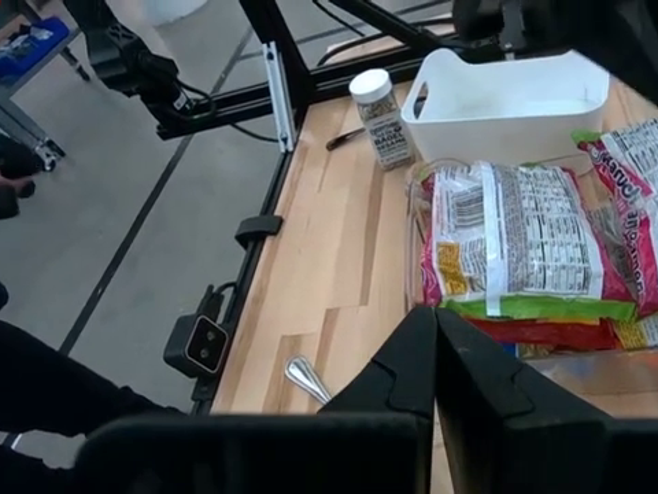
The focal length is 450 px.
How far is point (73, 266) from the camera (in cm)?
219.1
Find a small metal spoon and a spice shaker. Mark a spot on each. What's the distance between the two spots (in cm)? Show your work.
Small metal spoon: at (300, 372), depth ≈ 39.7 cm
Spice shaker: at (370, 87), depth ≈ 44.0 cm
Offset in the image plane ≈ 27.6 cm
Depth offset = 44.0 − 39.7 = 4.3 cm
Total distance = √(offset in the image plane² + depth offset²) = √(27.6² + 4.3²) = 27.9 cm
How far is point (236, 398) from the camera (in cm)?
40.5
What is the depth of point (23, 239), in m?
2.504
